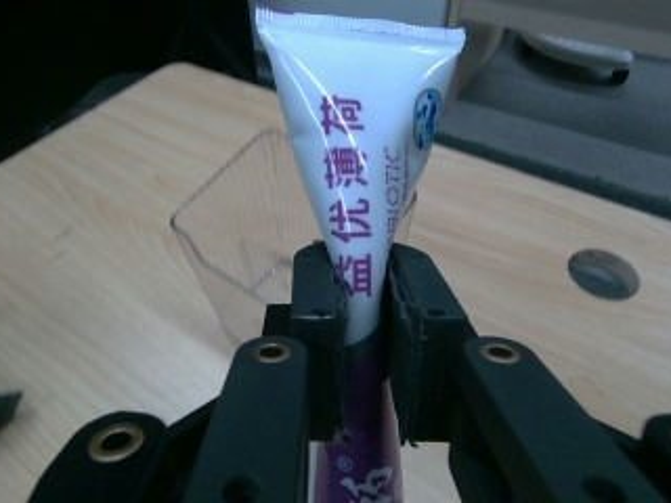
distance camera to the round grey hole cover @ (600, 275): 35 centimeters
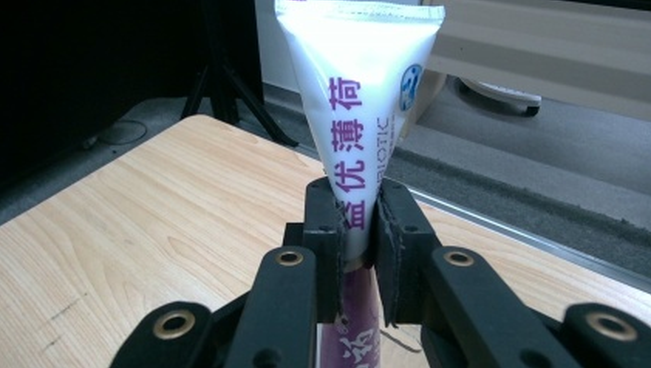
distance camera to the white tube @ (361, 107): 8 centimeters
